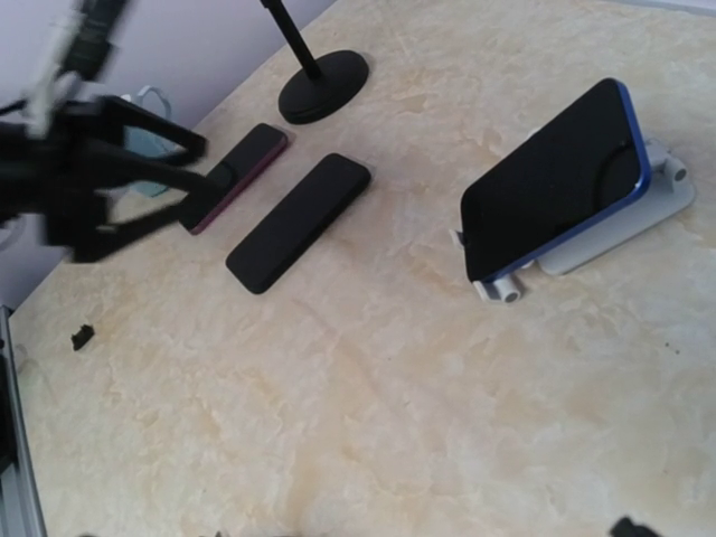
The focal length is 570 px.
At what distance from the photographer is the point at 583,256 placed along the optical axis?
343 mm

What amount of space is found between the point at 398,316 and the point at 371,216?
10.8 centimetres

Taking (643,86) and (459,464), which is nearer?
(459,464)

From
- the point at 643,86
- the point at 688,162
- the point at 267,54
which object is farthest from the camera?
the point at 267,54

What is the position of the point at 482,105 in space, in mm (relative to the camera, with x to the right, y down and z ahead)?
(114, -143, 483)

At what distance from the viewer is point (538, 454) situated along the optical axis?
0.939 feet

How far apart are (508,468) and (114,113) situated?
1.094 ft

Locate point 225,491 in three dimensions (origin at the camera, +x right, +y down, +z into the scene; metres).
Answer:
(-0.087, 0.152, 0.370)

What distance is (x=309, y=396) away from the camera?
386 millimetres

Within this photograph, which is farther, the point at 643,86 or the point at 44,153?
the point at 643,86

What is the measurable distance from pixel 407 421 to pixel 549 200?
154 mm

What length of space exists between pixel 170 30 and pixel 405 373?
1.994ft

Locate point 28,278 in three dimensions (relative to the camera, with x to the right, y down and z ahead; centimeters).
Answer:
(-46.4, 1.3, 75.1)

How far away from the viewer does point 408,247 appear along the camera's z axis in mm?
424

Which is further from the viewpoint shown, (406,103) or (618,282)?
(406,103)

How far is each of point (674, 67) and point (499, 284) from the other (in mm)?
235

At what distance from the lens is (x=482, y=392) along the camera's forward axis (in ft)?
1.066

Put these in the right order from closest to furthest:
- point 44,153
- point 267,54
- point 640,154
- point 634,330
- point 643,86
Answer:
point 640,154 < point 44,153 < point 634,330 < point 643,86 < point 267,54

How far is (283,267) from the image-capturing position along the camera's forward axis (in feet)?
1.562

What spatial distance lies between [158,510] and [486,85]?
1.467ft

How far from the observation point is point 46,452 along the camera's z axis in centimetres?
49.6

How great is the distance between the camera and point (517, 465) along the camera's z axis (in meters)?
0.288

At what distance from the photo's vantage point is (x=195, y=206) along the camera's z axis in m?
0.312
